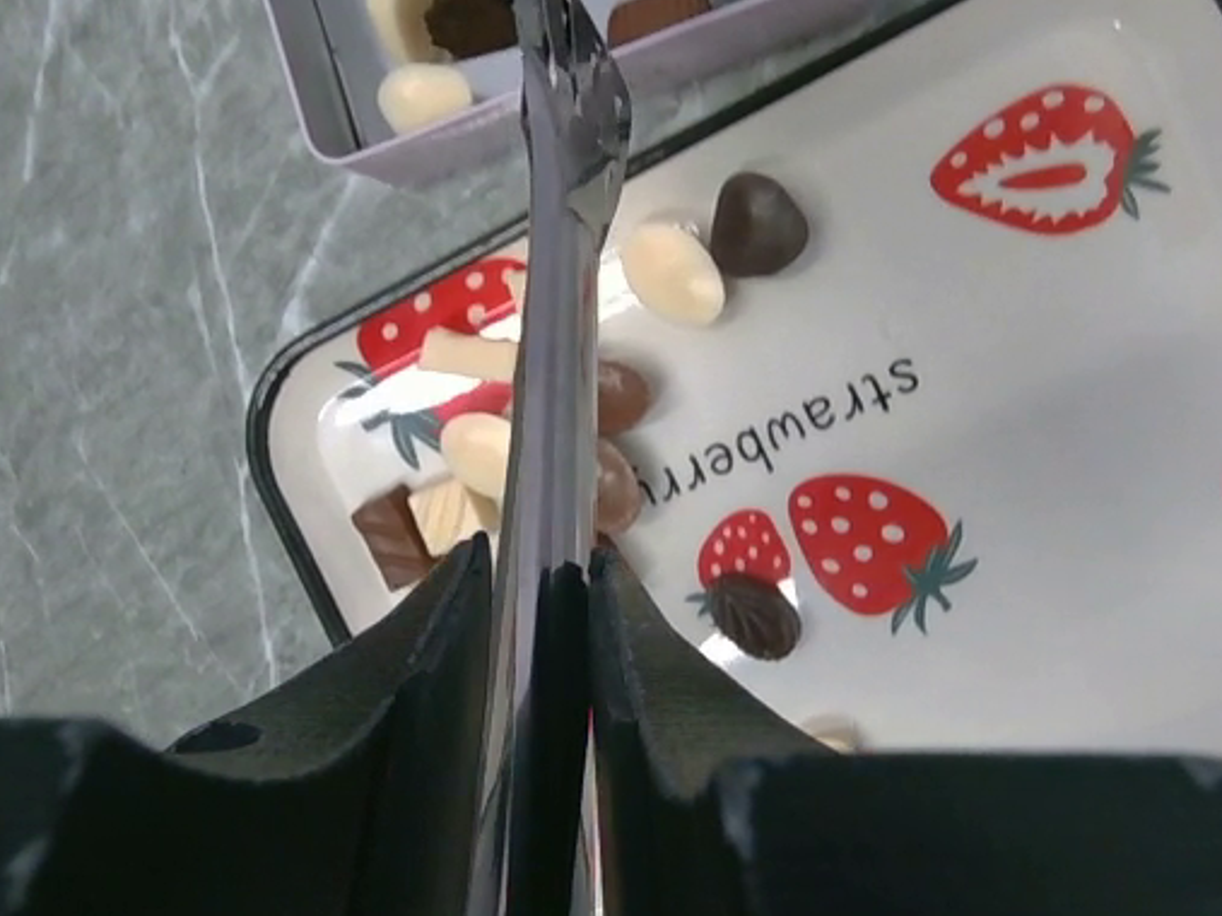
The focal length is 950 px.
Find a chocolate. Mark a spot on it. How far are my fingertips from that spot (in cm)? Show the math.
Where the fingertips would meet: pixel (542, 566), depth ≈ 14.9 cm
Chocolate: pixel (758, 225), depth ≈ 30.1 cm
Ahead = object depth − fingertip depth = 30.1 − 14.9 = 15.2 cm
Right of the fingertips ≈ 6.3 cm
Down from the fingertips ≈ -9.1 cm
Straight-line distance = √(ahead² + right² + down²) = √(15.2² + 6.3² + (-9.1)²) = 18.8 cm
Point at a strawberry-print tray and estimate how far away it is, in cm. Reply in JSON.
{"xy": [1025, 435], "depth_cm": 31.0}
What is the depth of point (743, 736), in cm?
7.8
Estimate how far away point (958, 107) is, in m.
0.301
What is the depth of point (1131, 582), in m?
0.308
